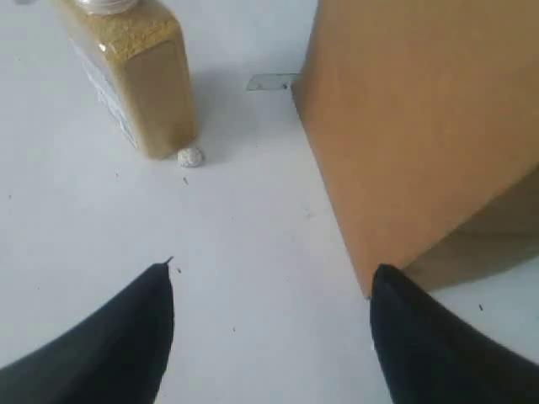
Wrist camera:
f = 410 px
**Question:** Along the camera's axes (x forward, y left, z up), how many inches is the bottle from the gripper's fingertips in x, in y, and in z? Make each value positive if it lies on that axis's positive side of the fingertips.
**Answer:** 4.9, 3.3, 4.5

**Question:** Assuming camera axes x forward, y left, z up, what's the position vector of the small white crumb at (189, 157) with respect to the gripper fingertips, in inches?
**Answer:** 8.6, 2.6, 2.1

